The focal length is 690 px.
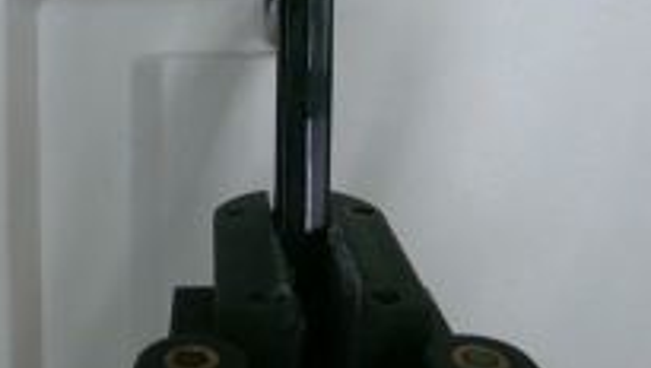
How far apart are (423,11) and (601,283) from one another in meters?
0.085

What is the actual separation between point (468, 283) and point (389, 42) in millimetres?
66

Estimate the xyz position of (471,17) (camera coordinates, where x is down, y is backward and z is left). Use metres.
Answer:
(-0.041, -0.179, -0.036)

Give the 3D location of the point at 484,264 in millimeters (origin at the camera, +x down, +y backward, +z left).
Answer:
(21, -186, -40)

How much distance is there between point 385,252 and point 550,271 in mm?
108

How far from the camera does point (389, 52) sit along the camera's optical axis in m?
0.177

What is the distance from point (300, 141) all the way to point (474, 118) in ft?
0.315

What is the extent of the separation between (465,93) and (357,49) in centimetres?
3.0

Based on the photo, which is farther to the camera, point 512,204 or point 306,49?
point 512,204

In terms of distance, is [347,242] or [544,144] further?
[544,144]

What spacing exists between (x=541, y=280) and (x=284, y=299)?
0.124 metres

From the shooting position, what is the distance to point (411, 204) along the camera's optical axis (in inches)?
7.17

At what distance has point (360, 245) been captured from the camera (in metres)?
0.094

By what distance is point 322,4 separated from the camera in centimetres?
9.4

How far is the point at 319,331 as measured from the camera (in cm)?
9.5

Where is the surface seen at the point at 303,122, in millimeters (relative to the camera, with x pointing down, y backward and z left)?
(-8, -95, 3)

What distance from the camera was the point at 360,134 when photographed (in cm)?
17.9

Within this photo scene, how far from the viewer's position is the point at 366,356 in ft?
0.263

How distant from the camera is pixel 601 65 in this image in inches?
7.29

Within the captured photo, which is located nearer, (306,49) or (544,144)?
(306,49)

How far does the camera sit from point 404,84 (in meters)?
0.179
